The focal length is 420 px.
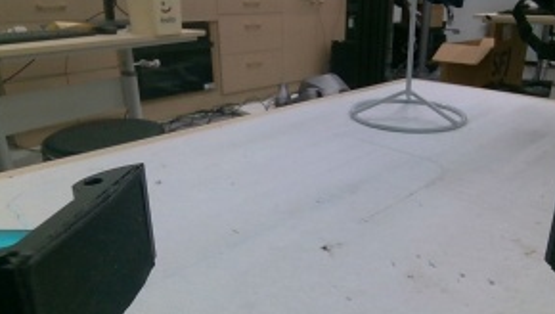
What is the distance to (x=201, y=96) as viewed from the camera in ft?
9.58

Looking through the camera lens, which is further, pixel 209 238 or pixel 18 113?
pixel 18 113

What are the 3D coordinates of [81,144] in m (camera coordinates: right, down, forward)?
(-0.504, -0.032, 1.109)

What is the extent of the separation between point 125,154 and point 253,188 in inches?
5.72

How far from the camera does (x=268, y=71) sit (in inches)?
125.58

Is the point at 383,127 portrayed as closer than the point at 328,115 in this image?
Yes

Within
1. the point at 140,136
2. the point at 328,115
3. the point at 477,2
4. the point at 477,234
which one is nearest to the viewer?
the point at 477,234

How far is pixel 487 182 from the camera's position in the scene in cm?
31.3

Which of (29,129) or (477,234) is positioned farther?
(29,129)

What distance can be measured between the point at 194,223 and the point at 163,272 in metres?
0.05

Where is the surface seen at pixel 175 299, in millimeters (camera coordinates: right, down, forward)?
(-49, 69, 205)

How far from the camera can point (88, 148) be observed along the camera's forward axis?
1082 mm

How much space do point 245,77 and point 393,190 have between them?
2.87 meters

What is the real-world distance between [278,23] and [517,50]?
1662 mm

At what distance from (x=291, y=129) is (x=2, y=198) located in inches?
10.35

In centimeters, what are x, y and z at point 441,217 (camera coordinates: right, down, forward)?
(10.9, 4.0, 26.8)

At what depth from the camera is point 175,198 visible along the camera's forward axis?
0.31 meters

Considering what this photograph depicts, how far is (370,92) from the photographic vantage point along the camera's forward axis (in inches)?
24.06

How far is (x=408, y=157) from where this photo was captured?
1.201ft

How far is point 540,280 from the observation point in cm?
20.4

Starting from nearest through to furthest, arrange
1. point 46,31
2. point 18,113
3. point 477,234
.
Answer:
point 477,234, point 46,31, point 18,113

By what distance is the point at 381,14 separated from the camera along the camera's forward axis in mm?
2598

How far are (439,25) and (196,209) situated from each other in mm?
3694
